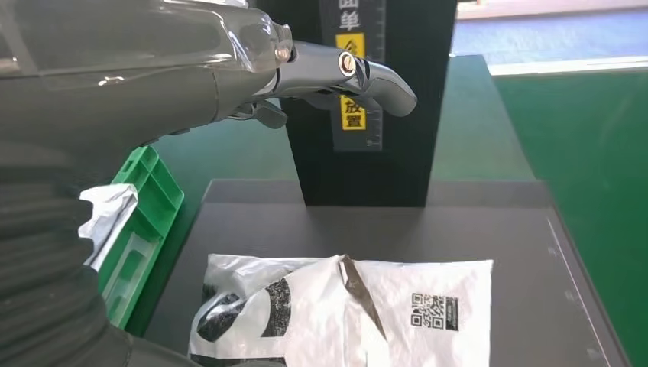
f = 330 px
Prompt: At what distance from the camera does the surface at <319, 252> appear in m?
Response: roughly 0.342 metres

